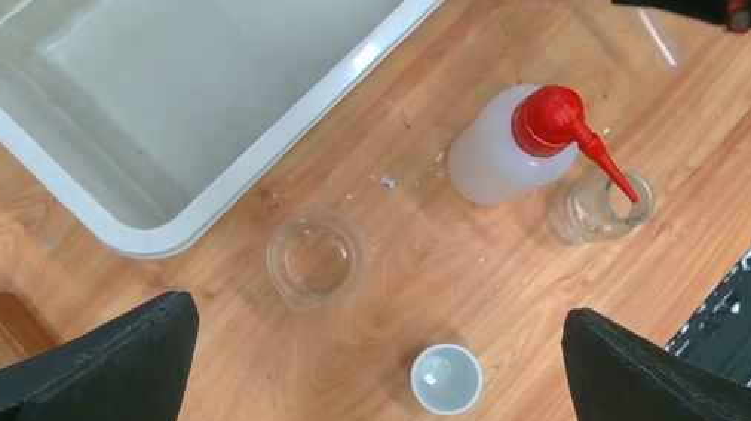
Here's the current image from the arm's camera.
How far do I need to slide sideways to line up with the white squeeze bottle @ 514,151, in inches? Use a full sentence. The sideways correction needed to align the end effector with the white squeeze bottle @ 514,151 is 2.8 inches right.
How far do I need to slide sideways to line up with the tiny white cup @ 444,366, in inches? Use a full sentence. The sideways correction needed to align the end effector with the tiny white cup @ 444,366 is 1.6 inches right.
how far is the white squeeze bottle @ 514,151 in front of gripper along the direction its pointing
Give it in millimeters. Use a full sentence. Moving straight along its axis, the tool tip reaches the level of the white squeeze bottle @ 514,151 after 175 millimeters.
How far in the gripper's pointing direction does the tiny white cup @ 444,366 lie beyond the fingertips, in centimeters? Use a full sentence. To be level with the tiny white cup @ 444,366, the gripper must still advance 12.1 centimeters.
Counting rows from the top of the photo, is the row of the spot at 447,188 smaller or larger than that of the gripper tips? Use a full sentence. The row number is smaller for the spot at 447,188.
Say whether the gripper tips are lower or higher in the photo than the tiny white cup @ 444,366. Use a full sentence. The gripper tips are higher in the photo.
